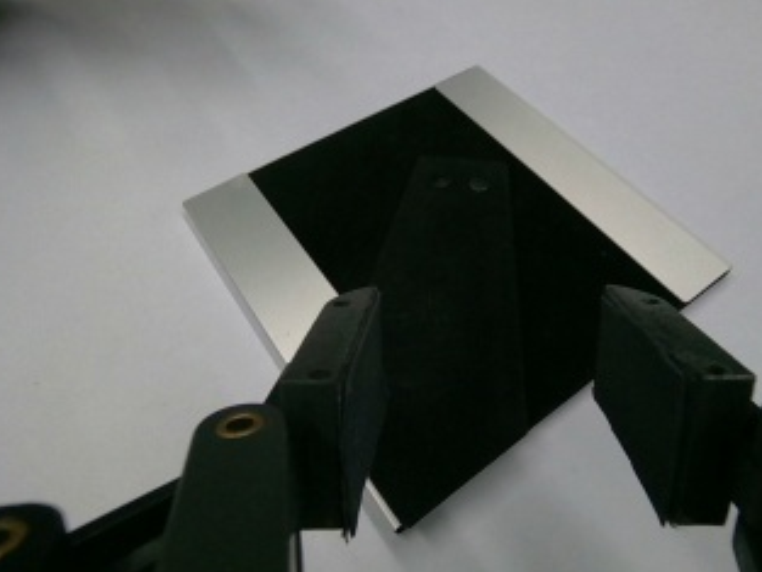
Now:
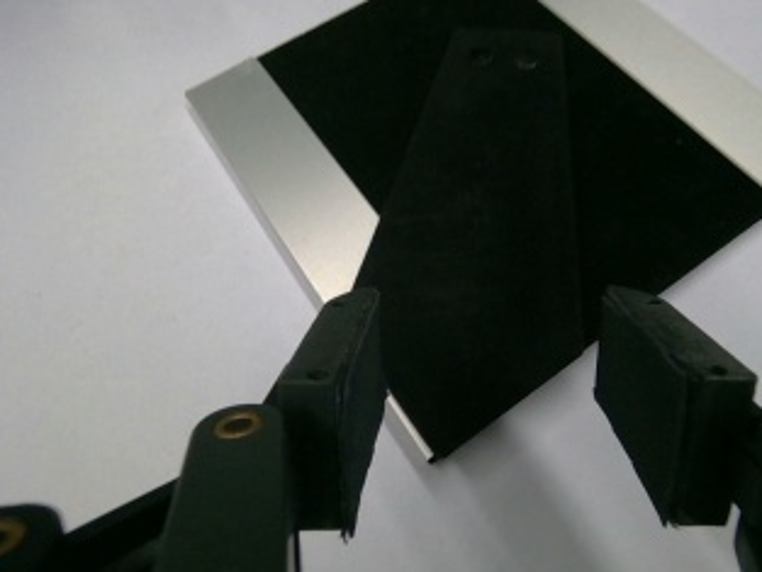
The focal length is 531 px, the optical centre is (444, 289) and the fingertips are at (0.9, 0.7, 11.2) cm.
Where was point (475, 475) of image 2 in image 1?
[437, 544]
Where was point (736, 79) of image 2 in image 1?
[647, 202]
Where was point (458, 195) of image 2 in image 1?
[422, 298]
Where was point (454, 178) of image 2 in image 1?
[418, 283]
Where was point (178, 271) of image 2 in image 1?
[170, 361]
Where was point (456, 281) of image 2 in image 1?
[419, 371]
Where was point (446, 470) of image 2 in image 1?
[411, 539]
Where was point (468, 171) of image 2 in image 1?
[430, 277]
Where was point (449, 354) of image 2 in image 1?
[413, 435]
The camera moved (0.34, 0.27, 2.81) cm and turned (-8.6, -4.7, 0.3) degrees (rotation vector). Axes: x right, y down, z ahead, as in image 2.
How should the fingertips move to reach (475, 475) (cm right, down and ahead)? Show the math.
Match in image 1: (437, 544)
Lens distortion: small
Corrected for the turn = (437, 544) rotated by (8.6, 4.7, -0.3) degrees = (481, 452)
Parallax in y = 452 - 475 = -23 px
Pixels from centre = 452 - 289 = 163 px
Depth = (focal length * move down - pixels from centre * move ahead) / parallax = (531 * 0.27 - 163 * 2.81) / (-23) = (143.37 - 458.03) / (-23) = -314.66 / (-23) = 13.7 cm
Right of the camera = (x - centre x) * depth / focal length = (475 - 444) * 13.7 / 531 = 0.8 cm
Down from the camera = (y - centre y) * depth / focal length = (475 - 289) * 13.7 / 531 = 4.8 cm
From the fingertips = (right, down, depth) - fingertips = (0.8, 4.8, 13.7) - (0.9, 0.7, 11.2) = (-0.1, 4.1, 2.5) cm
Would closing now pinch that exact spot? no
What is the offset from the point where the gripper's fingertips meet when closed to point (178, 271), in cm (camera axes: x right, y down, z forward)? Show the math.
Match in image 1: (170, 361)
Lens distortion: small
Corrected for the turn = (170, 361) rotated by (8.6, 4.7, -0.3) degrees = (225, 281)
Parallax in x = 225 - 178 = 47 px
Pixels from centre = 225 - 444 = -219 px
Depth = (focal length * move right - pixels from centre * move ahead) / parallax = (531 * 0.34 - (-219) * 2.81) / 47 = (180.54 - (-615.39)) / 47 = 795.93 / 47 = 16.9 cm
Right of the camera = (x - centre x) * depth / focal length = (178 - 444) * 16.9 / 531 = -8.5 cm
Down from the camera = (y - centre y) * depth / focal length = (271 - 289) * 16.9 / 531 = -0.6 cm
From the fingertips = (right, down, depth) - fingertips = (-8.5, -0.6, 16.9) - (0.9, 0.7, 11.2) = (-9.4, -1.3, 5.7) cm
Would closing now pinch that exact spot? no
